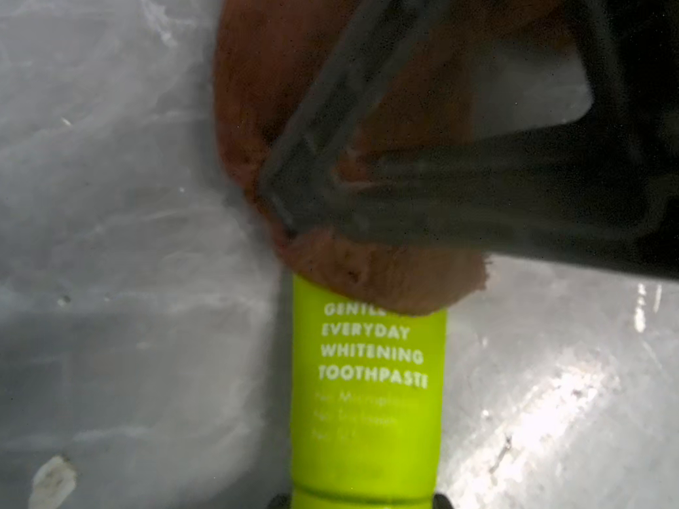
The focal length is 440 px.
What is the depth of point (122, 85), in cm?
11.4
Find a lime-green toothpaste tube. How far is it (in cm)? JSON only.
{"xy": [367, 367], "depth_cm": 8.8}
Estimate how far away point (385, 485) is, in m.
0.084
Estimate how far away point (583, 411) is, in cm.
11.2
